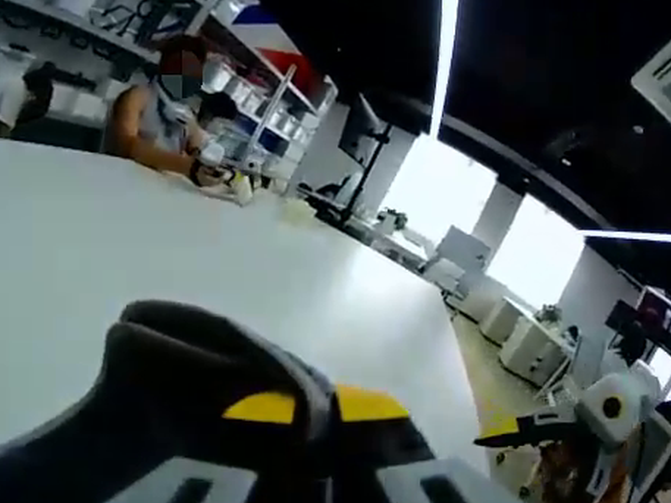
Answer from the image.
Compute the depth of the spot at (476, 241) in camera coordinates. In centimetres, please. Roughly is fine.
About 502 cm

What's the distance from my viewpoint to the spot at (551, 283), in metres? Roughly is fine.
About 5.05 m

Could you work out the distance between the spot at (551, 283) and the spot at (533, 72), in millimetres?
About 4352 mm

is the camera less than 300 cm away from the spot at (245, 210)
Yes

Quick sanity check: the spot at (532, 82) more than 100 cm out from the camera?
Yes

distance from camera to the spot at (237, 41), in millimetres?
About 2265 mm

